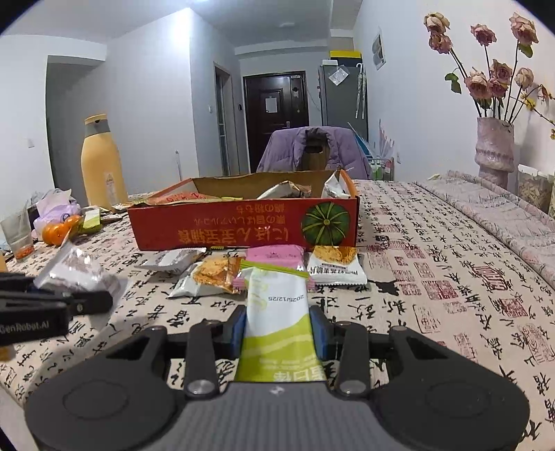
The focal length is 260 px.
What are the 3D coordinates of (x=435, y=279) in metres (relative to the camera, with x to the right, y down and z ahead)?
(0.169, 0.031, 0.241)

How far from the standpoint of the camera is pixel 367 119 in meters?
2.68

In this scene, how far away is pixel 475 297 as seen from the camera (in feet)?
0.65

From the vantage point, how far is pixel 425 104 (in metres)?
1.12

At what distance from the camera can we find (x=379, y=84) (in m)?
1.96

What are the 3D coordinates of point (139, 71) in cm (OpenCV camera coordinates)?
(-169.0, -217.6, 223.5)

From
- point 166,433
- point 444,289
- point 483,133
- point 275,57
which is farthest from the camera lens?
point 275,57

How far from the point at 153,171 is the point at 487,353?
3.32 m

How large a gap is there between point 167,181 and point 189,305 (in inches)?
119.03

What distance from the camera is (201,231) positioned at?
33.1 centimetres

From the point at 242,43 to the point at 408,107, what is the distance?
3.70 metres

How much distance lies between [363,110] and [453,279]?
3.08 meters

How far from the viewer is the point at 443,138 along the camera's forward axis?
3.286 feet

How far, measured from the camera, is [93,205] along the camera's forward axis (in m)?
0.63

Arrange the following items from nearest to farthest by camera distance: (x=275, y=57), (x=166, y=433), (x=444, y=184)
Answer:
(x=166, y=433) → (x=444, y=184) → (x=275, y=57)

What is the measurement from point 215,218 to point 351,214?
0.547 ft

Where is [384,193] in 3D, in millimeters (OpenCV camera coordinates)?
(260, -141, 589)

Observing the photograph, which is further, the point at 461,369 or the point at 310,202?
the point at 310,202

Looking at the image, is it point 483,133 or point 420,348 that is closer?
point 420,348

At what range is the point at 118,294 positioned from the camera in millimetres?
183

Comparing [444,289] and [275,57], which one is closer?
[444,289]

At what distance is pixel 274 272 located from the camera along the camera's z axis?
164 mm

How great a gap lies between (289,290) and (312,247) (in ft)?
0.57
